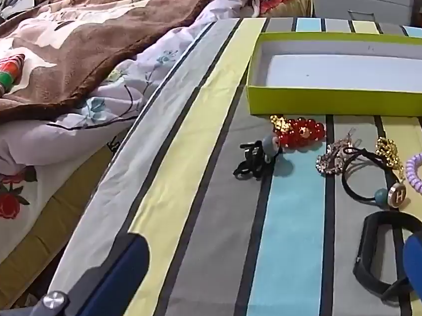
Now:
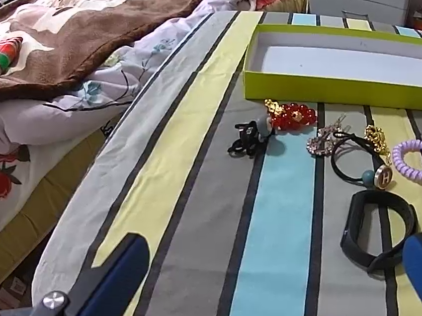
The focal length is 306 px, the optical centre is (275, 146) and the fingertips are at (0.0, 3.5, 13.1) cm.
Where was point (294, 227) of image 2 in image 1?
[304, 255]
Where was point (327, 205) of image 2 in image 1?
[338, 229]
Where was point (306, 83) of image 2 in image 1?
[313, 96]
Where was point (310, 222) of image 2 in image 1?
[321, 249]
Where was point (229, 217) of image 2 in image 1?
[236, 247]
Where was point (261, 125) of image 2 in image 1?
[267, 146]
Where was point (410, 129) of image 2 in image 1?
out of view
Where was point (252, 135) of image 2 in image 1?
[258, 156]
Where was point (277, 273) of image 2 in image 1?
[287, 304]
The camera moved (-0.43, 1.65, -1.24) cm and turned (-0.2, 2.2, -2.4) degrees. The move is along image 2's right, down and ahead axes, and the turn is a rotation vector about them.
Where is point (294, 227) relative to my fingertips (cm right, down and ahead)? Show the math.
Same point in image 1: (304, 255)
Lens distortion: too large to triangulate
Estimated depth ≈ 21.5 cm
Right of the camera = (x - centre x) × depth / focal length = (294 - 275) × 21.5 / 306 = 1.3 cm
Down from the camera = (y - centre y) × depth / focal length = (227 - 146) × 21.5 / 306 = 5.7 cm
From the fingertips = (right, down, depth) - fingertips = (1.3, 5.7, 21.5) - (0.0, 3.5, 13.1) = (1.3, 2.2, 8.4) cm
Would closing now pinch that exact spot? no
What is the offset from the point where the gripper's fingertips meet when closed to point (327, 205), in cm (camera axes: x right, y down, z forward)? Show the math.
Same point in image 1: (338, 229)
Lens distortion: too large to triangulate
Estimated depth ≈ 23.1 cm
Right of the camera = (x - centre x) × depth / focal length = (327 - 275) × 23.1 / 306 = 3.9 cm
Down from the camera = (y - centre y) × depth / focal length = (205 - 146) × 23.1 / 306 = 4.5 cm
From the fingertips = (right, down, depth) - fingertips = (3.9, 4.5, 23.1) - (0.0, 3.5, 13.1) = (3.9, 1.0, 10.0) cm
Would closing now pinch that exact spot? no
